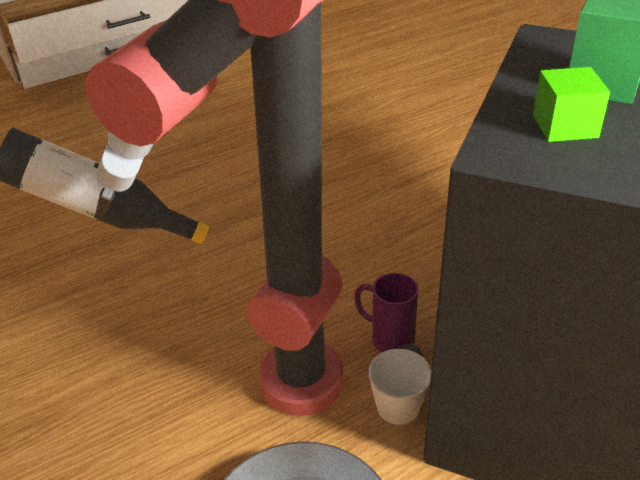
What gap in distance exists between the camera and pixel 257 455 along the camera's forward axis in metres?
0.985

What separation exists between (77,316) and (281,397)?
0.413 meters

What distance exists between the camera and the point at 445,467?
1.003 metres

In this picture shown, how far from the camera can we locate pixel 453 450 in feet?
3.190

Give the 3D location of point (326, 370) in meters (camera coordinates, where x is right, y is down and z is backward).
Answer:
(0.010, 0.194, -1.102)

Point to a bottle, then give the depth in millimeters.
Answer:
[83,188], 1019 millimeters

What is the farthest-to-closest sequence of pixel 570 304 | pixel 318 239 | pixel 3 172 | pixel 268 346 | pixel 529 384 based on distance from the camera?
pixel 268 346 > pixel 3 172 > pixel 318 239 > pixel 529 384 > pixel 570 304

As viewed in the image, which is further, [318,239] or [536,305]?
[318,239]

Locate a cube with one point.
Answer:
[570, 103]

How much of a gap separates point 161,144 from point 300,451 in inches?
34.94

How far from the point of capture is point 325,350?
113.2cm

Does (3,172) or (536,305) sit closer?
(536,305)

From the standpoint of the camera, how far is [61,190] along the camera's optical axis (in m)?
1.015

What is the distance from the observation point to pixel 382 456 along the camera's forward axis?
102.7 centimetres

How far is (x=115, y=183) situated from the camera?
909 millimetres

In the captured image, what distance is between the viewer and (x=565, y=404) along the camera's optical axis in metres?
0.836

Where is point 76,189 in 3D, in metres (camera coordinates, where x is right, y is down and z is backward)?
(-0.334, -0.069, -1.017)

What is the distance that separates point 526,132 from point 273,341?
17.65 inches

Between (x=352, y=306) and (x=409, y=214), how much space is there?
27.1cm
